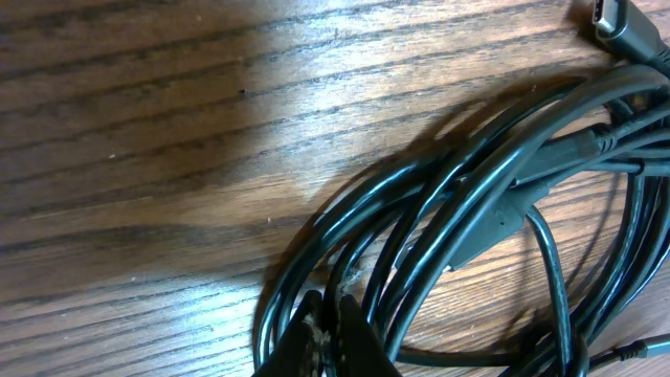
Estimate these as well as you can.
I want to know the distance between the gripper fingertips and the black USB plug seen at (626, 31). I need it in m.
I'd put it at 0.111m.

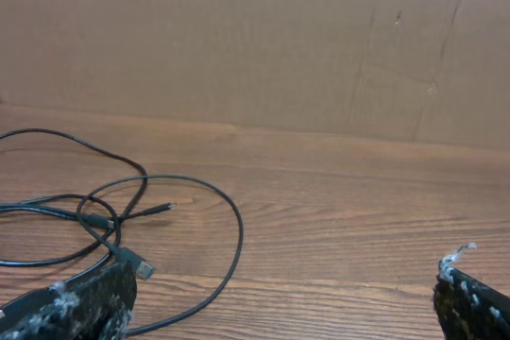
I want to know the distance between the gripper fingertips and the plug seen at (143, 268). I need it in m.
I'd put it at 0.238m.

